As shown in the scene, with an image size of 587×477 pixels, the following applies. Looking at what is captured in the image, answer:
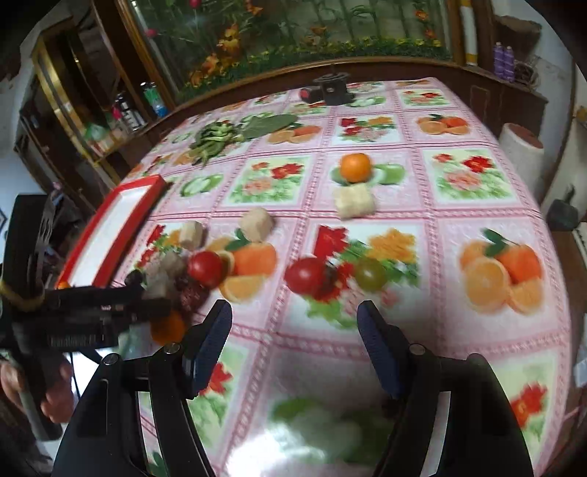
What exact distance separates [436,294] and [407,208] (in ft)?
0.291

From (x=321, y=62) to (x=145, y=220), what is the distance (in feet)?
3.624

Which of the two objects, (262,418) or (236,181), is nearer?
(262,418)

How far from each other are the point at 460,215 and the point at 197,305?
0.256m

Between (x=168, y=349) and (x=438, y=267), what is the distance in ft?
0.587

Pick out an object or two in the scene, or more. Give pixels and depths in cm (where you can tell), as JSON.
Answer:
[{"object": "white roll", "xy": [521, 141]}, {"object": "red tomato", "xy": [307, 275], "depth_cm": 15.3}, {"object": "green tomato", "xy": [371, 273], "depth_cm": 14.8}]

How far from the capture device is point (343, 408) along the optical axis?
114 millimetres

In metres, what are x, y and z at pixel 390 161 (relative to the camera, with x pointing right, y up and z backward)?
(0.117, 0.099, -0.238)

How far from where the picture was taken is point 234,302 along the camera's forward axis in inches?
7.28

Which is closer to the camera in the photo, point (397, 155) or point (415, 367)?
point (415, 367)

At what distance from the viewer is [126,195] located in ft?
1.353

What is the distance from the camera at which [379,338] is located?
0.083 meters

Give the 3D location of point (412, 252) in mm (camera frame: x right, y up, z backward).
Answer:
(98, -6, -163)

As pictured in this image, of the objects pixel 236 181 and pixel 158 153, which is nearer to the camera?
pixel 236 181

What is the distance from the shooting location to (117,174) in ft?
5.430

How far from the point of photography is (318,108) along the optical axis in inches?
15.48

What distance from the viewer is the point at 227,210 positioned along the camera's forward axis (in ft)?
0.855

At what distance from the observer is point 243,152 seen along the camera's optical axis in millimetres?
343
